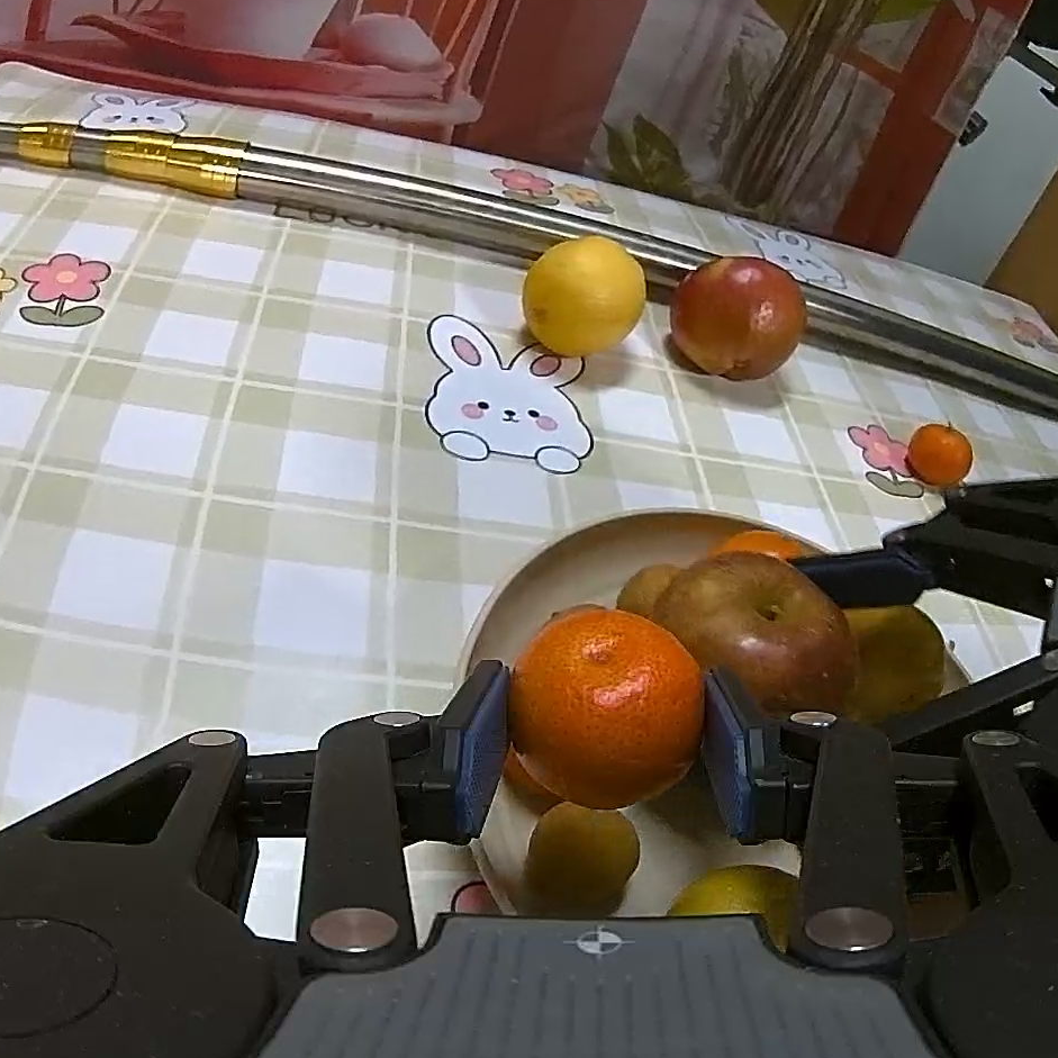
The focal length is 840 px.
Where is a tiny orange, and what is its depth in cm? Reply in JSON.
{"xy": [939, 454], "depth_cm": 41.5}
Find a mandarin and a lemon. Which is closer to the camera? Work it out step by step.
Mandarin: at (605, 707), depth ≈ 13.5 cm
Lemon: at (584, 292), depth ≈ 36.2 cm
Depths: 13.5 < 36.2
Closer: mandarin
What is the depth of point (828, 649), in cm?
22.6
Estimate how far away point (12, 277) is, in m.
0.298
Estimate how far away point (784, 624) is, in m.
0.226
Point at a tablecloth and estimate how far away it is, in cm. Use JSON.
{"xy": [111, 442], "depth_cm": 26.3}
